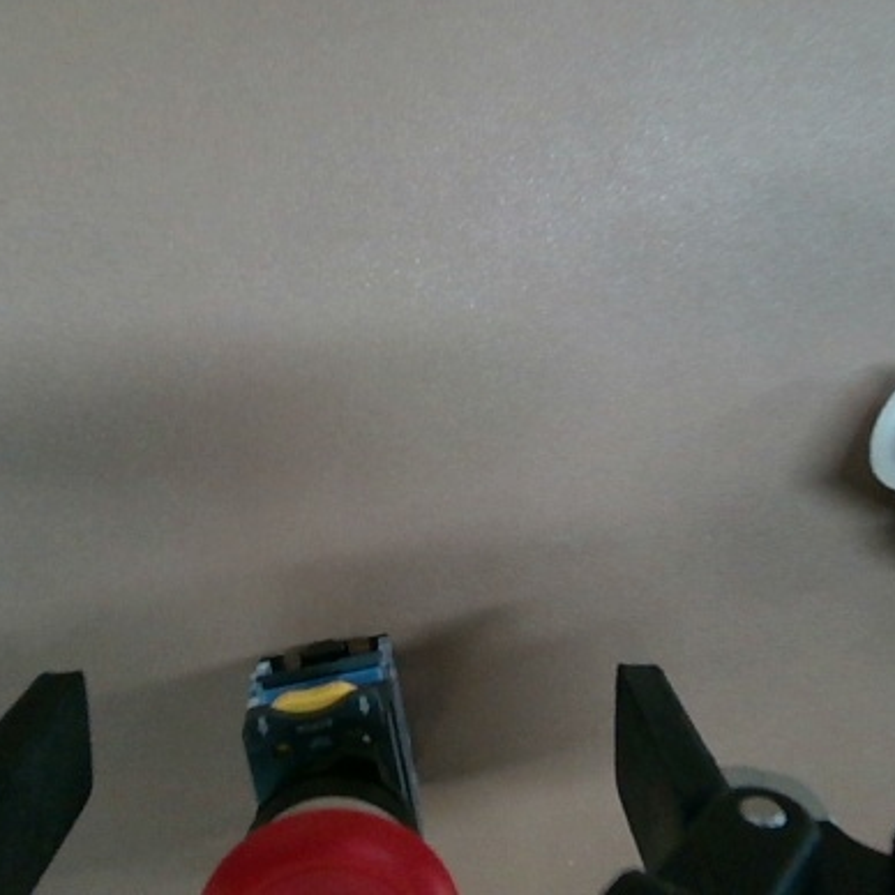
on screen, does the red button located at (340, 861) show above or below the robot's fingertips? below
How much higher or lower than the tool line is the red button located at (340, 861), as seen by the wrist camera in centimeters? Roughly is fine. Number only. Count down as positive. 1
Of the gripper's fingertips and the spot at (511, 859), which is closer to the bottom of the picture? the spot at (511, 859)
